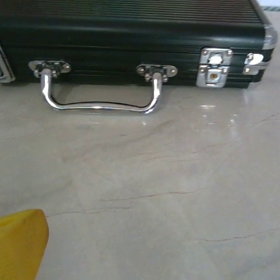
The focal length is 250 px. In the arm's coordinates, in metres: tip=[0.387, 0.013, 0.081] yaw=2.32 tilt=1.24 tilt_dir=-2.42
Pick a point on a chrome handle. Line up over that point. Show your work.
Chrome handle: at (100, 106)
Going straight down, the gripper lands at: (164, 275)
Offset right in the picture ~ -0.058 m
Offset up in the picture ~ 0.127 m
Picture right, in the arm's axes = (cos(yaw), sin(yaw)) = (cos(2.32), sin(2.32)) = (-0.681, 0.732)
Picture up, in the arm's axes = (-sin(yaw), cos(yaw)) = (-0.732, -0.681)
Move = offset right * picture right + offset up * picture up = -0.058 * (-0.681, 0.732) + 0.127 * (-0.732, -0.681) = (-0.053, -0.129) m
New position = tip + move = (0.387, 0.013) + (-0.053, -0.129) = (0.334, -0.116) m
Length of the move = sqrt((-0.053)**2 + (-0.129)**2) = 0.139 m
Lined up before the move (within 0.02 m)? 0.139 >= 0.02, so no
